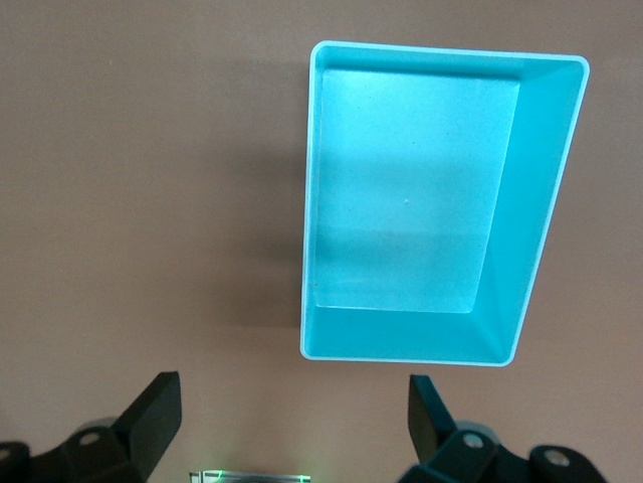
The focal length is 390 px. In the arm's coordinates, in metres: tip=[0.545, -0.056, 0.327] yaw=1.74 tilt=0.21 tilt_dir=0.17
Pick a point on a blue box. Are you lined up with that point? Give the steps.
Blue box: at (438, 146)
Going straight down, the gripper lands at: (310, 229)
Gap right in the image ~ 0.148 m
Gap up in the image ~ 0.070 m
Image right, in the arm's axes = (cos(yaw), sin(yaw)) = (cos(1.74), sin(1.74)) = (-0.168, 0.986)
Image up, in the arm's axes = (-sin(yaw), cos(yaw)) = (-0.986, -0.168)
Move = gap right * image right + gap up * image up = 0.148 * (-0.168, 0.986) + 0.070 * (-0.986, -0.168) = (-0.094, 0.134) m
New position = tip + move = (0.545, -0.056) + (-0.094, 0.134) = (0.451, 0.078) m
Length of the move = sqrt((-0.094)**2 + 0.134**2) = 0.164 m
Lined up (within 0.02 m)? 0.164 >= 0.02, so no
